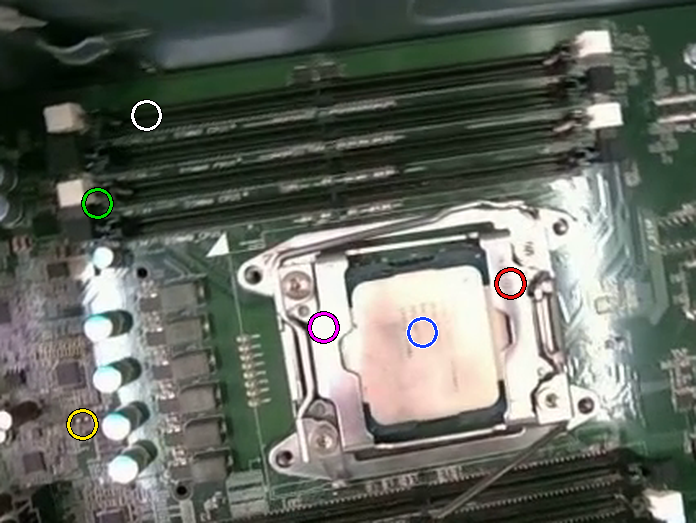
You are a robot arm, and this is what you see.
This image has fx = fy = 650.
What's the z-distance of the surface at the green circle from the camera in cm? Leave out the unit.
18.6
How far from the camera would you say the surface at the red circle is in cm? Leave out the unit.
19.1
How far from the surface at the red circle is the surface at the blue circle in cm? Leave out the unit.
3.0
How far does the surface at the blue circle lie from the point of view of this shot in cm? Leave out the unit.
19.0
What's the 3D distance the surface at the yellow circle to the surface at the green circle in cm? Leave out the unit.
6.6
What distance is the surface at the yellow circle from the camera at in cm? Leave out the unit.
19.7
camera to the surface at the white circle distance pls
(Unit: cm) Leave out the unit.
19.5
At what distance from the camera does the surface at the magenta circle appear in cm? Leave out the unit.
19.2
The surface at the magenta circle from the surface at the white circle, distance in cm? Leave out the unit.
8.0
